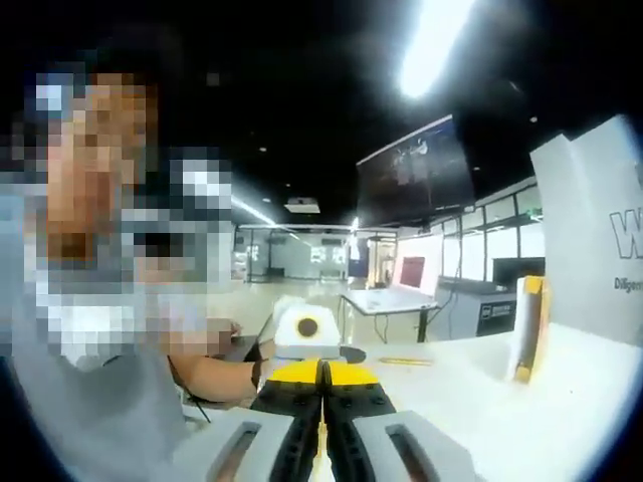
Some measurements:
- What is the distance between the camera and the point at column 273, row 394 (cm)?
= 7.1
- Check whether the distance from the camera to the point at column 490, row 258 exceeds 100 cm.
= yes
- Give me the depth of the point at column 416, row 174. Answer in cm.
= 68.2
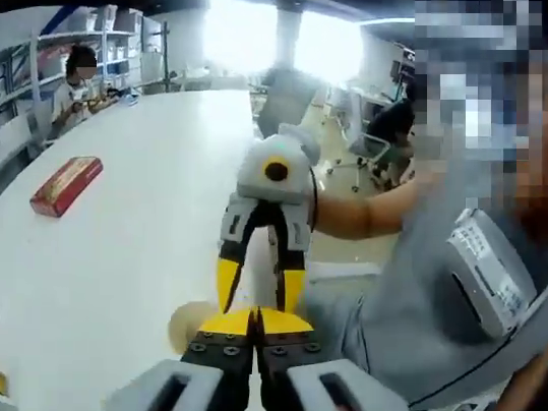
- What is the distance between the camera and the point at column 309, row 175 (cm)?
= 22.3
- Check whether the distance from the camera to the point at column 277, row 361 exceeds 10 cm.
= no
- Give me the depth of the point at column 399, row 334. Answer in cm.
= 28.4
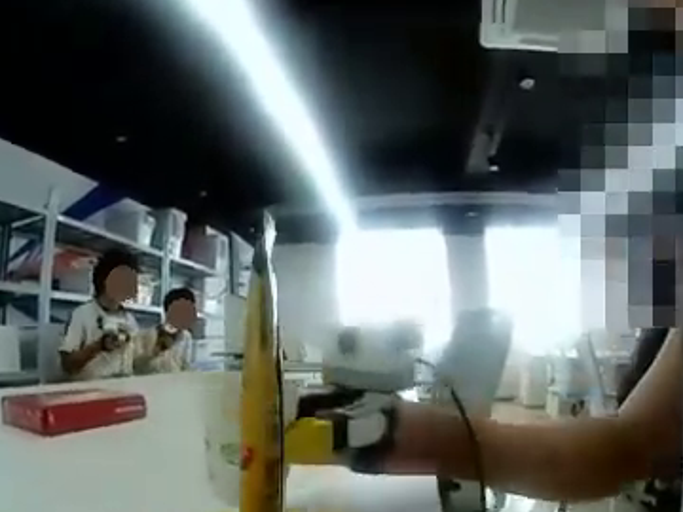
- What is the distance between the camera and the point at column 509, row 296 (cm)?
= 445.0
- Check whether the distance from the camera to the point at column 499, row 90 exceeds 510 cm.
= no
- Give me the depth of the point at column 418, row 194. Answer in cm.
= 474.5
